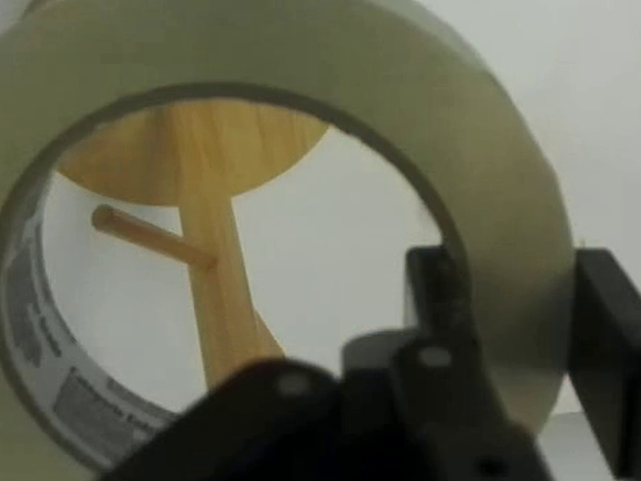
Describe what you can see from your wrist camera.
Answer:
A big roll of pale tape fills much of the view, with printed labelling on the inside of its core. Through its hole I can see a wooden stand with a rounded piece and a peg, against a white background. Dark, blurry gripper parts are at the bottom and right.
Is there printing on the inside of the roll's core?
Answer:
Yes, there is dark printing on the inside of the core.
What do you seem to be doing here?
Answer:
I seem to be handling a roll of tape near a wooden stand with a peg, perhaps to hang it there or take it off.
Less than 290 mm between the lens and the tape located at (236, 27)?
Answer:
yes
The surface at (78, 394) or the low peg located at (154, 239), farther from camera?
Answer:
low peg located at (154, 239)
